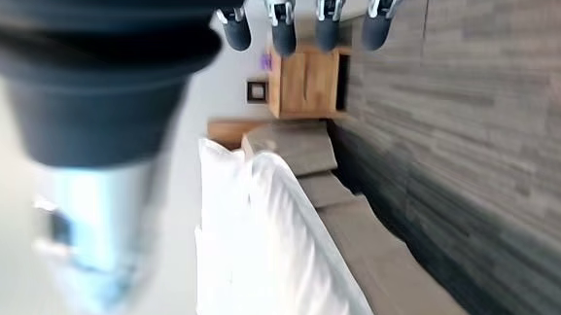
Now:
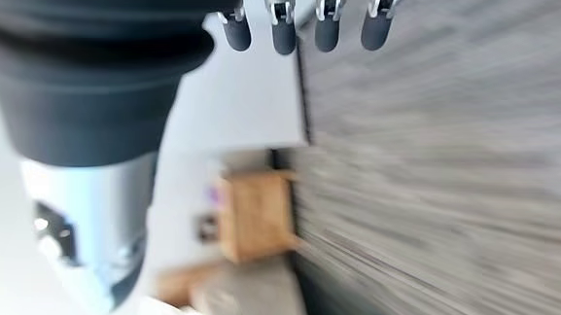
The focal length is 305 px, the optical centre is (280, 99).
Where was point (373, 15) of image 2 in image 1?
on the gripper
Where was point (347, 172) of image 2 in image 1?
[411, 38]
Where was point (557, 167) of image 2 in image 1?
out of view
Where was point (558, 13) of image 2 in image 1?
out of view
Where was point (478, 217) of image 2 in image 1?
out of view
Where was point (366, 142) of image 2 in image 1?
out of view
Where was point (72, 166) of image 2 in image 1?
on the gripper
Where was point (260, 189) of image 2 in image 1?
[310, 58]
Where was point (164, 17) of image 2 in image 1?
on the gripper
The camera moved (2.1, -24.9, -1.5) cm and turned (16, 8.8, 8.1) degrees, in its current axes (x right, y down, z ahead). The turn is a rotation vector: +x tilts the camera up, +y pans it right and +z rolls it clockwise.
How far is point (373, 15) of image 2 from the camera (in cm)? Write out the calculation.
Same point in image 1: it moves with the camera, so can't triangulate
Estimated depth ≈ 15.9 cm
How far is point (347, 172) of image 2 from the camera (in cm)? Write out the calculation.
Same point in image 1: (411, 38)
Lens distortion: small
With the camera's turn undone = (411, 38) rotated by (-16, -8.8, -8.1) degrees = (353, 111)
Disparity in y = 111 - 172 = -61 px
Pixels from centre = 111 - 99 = 12 px
Depth = (focal length × move down - pixels from centre × move ahead) / disparity = (305 × (-24.9) - 12 × (-1.5)) / (-61) = (-7594.5 - (-18)) / (-61) = -7576.5 / (-61) = 124.2 cm
